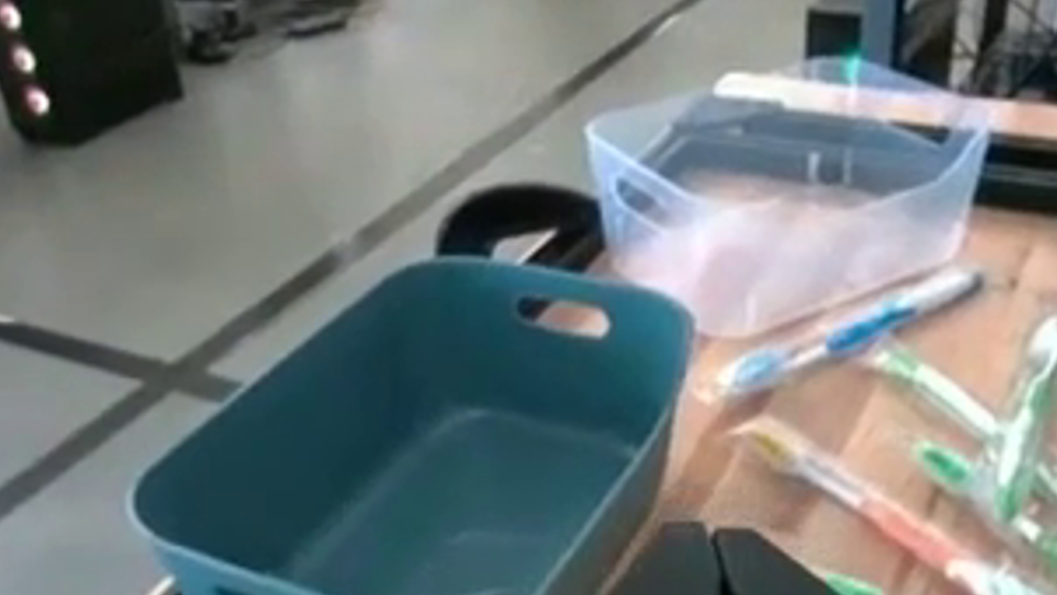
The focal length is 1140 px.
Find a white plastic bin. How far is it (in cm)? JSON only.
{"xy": [778, 222], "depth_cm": 57.9}
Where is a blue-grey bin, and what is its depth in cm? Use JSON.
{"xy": [386, 516], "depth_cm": 48.4}
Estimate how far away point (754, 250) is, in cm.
58.0
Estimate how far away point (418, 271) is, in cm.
50.2
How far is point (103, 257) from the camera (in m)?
2.69
